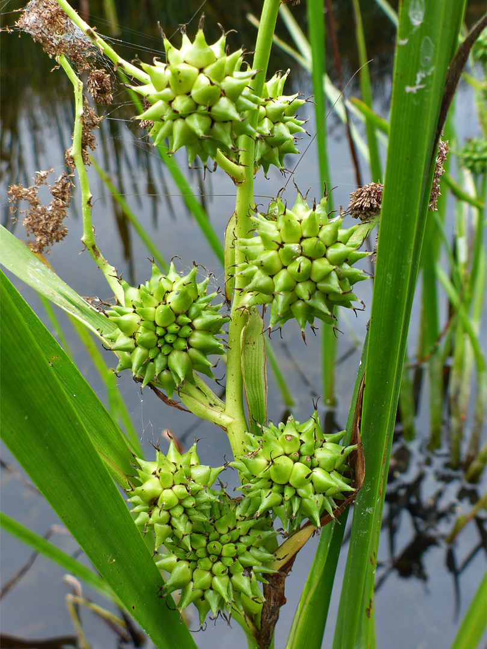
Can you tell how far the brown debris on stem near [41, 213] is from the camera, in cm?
The depth is 14.5 cm.
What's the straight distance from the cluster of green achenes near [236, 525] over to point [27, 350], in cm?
5.3 cm
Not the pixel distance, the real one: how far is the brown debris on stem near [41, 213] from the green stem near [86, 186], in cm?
Estimated: 1.4 cm.
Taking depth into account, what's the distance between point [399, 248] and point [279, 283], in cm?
About 2.2 cm, straight-line.
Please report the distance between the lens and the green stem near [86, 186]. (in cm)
The depth is 13.7 cm.
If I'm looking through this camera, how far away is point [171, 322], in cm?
That's 12.5 cm.
